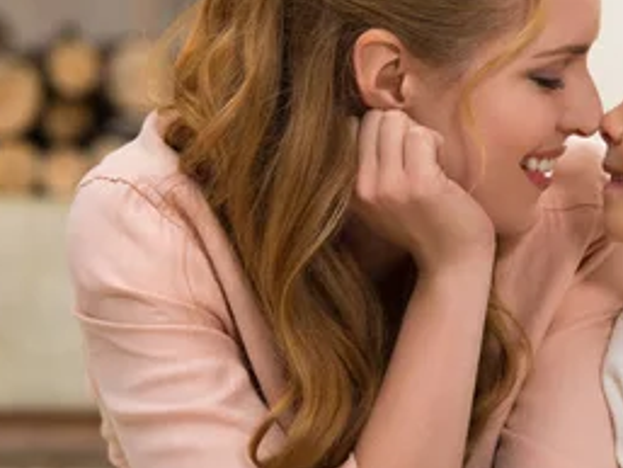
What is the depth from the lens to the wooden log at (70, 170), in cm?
383.9
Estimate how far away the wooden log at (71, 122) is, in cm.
392.0
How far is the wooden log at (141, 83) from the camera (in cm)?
390.6
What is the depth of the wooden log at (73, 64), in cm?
388.1
